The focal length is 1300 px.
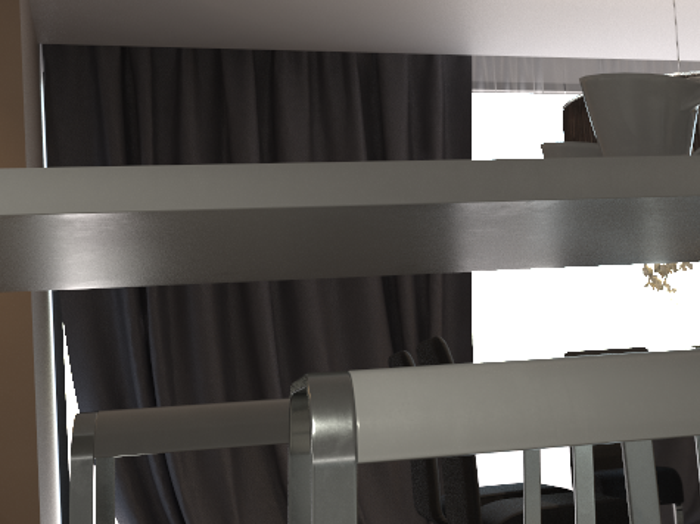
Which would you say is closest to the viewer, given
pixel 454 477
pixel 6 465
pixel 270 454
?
pixel 454 477

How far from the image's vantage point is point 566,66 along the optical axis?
23.0 ft

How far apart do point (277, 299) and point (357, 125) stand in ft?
3.08

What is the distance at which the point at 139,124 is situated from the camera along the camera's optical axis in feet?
20.8

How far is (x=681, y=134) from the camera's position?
138cm

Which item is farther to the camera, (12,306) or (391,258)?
(12,306)

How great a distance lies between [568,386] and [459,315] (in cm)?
572

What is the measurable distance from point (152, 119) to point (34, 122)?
96 cm

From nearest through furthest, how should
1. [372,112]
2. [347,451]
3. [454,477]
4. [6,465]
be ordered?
[347,451] < [454,477] < [6,465] < [372,112]

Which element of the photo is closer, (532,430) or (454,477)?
(532,430)

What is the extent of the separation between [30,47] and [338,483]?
188 inches

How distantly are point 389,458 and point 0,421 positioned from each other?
391 centimetres

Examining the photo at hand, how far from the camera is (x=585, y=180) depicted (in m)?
1.23

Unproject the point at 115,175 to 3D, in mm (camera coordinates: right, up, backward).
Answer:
(-200, 75, -1195)

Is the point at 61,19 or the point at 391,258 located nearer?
the point at 391,258

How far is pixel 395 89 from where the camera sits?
6576 mm

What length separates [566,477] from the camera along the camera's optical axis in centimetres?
670

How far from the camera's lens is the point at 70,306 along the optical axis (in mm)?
6268

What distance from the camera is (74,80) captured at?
21.0 feet

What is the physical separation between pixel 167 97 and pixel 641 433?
226 inches

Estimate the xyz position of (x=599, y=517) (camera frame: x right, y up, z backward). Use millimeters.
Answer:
(662, -689, -3422)

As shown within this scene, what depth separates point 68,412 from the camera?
6437 mm

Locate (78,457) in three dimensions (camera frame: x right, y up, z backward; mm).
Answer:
(-360, -266, -1851)
